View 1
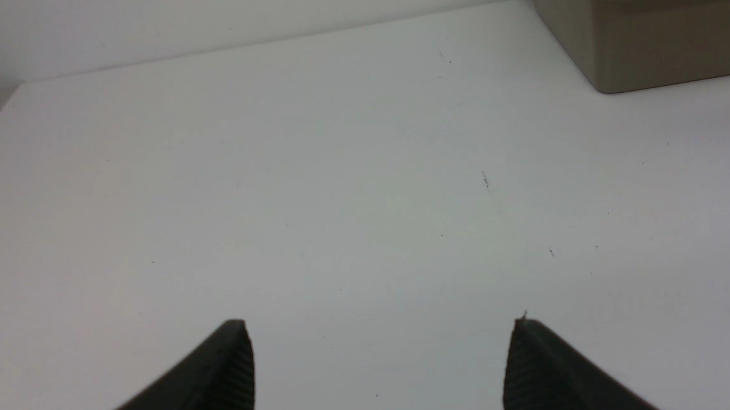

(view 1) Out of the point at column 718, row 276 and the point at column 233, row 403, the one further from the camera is the point at column 718, row 276.
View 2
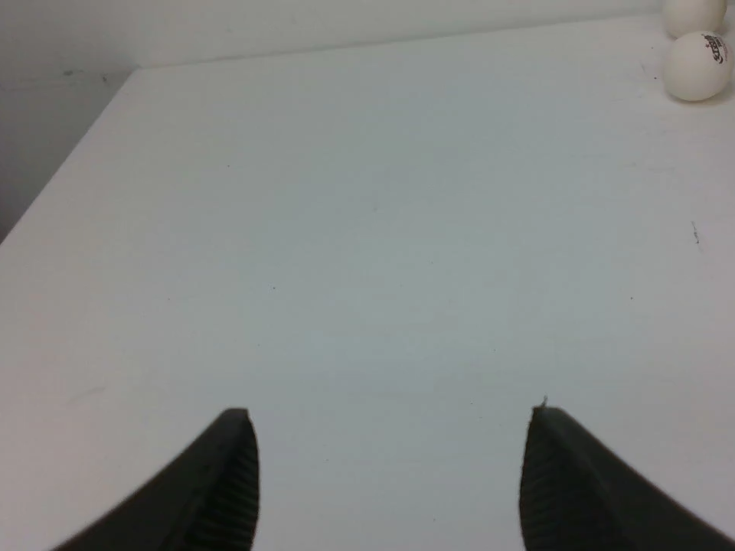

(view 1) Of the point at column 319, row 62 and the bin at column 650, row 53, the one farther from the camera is the point at column 319, row 62.
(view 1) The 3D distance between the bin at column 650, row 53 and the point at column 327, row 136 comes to 22.8 cm.
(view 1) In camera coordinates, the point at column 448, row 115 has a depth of 42.6 cm.
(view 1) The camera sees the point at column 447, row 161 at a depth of 38.4 cm.
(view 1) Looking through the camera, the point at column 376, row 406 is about 25.3 cm away.
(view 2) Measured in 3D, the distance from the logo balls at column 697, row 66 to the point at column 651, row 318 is 18.3 cm.
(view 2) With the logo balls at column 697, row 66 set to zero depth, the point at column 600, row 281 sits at -7.6 cm.
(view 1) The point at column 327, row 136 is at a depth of 42.3 cm.
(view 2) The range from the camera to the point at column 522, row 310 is 31.9 cm.
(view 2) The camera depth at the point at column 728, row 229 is 34.1 cm.
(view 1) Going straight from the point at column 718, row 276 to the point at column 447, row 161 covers 17.0 cm.
